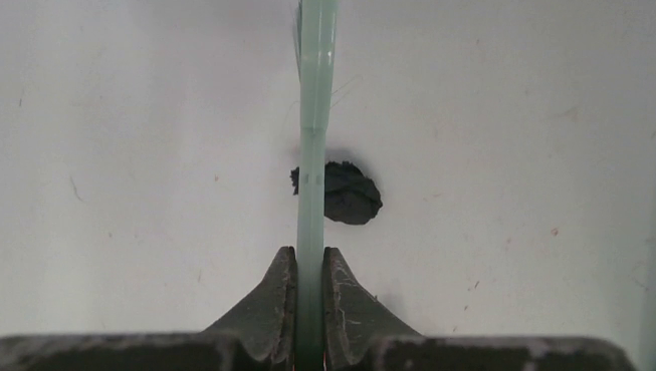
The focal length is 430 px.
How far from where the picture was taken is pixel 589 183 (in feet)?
0.849

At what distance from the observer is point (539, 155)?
0.261 meters

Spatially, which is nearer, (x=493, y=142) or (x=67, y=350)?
(x=67, y=350)

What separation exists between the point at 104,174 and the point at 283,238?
131 millimetres

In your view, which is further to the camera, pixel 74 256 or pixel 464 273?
pixel 74 256

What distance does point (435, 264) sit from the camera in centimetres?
26.9

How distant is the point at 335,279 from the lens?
0.106 meters

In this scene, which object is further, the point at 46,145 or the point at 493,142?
the point at 46,145

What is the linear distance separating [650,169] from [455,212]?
0.114 meters

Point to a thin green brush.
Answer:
[315,112]

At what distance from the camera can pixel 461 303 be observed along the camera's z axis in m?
0.268

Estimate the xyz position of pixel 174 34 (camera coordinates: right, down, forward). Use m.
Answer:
(-0.100, -0.098, 0.283)

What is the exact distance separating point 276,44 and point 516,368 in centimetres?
26.8

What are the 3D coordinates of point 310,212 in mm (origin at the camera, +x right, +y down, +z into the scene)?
(-5, 7, 119)

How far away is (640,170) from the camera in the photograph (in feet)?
0.839

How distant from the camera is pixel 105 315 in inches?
11.55

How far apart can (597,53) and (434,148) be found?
0.108 m

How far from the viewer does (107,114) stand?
289 mm
